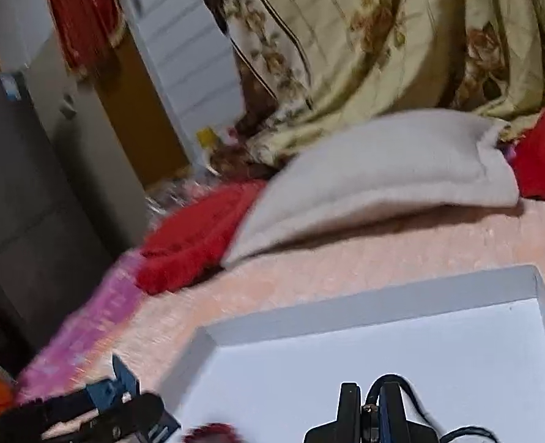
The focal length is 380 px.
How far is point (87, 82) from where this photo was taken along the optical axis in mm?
1606

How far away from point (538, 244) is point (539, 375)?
0.515 feet

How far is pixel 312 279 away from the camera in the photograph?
442mm

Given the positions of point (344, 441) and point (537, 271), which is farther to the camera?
point (537, 271)

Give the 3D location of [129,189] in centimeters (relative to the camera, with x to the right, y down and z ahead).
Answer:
(-70.9, -18.1, 177.4)

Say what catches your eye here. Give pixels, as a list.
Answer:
- thin dark cord [473, 430]

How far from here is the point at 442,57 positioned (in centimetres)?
79.5

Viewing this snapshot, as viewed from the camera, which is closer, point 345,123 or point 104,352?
point 104,352

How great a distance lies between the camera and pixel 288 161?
3.266 feet

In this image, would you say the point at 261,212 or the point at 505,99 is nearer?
the point at 261,212

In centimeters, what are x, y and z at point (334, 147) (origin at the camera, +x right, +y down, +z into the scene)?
(8.7, -11.0, 54.5)

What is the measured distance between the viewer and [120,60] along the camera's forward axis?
142.6cm

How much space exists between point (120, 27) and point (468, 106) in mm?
1344

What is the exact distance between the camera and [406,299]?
11.34 inches

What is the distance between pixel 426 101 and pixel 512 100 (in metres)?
0.228

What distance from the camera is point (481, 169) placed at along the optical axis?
1.200ft

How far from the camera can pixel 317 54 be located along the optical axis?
103.2cm

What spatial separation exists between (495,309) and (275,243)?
337 millimetres
